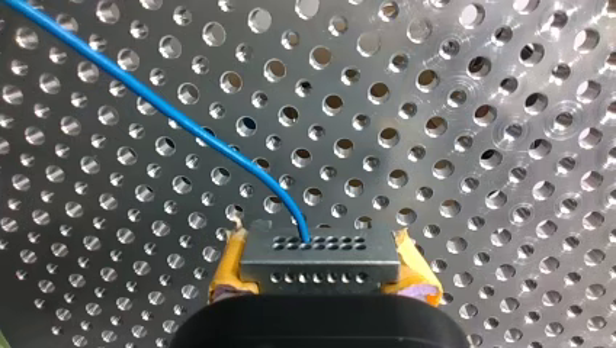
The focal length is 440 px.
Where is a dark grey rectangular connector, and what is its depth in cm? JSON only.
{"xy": [347, 263], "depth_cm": 11.0}
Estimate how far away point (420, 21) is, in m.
0.17
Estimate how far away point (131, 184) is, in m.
0.21
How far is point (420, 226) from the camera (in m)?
0.21
